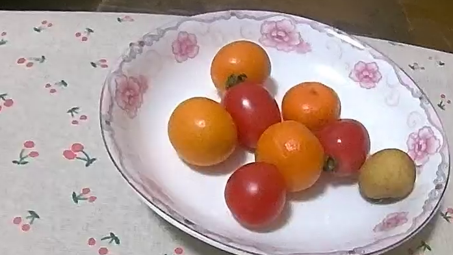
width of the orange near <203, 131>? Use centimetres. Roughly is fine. 3 cm
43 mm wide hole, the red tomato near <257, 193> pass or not Yes
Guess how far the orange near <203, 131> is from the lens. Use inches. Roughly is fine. 9 in
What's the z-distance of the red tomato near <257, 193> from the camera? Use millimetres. 215 mm
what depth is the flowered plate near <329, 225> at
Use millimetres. 237 mm
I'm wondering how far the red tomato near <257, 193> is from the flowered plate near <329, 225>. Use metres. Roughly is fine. 0.05 m
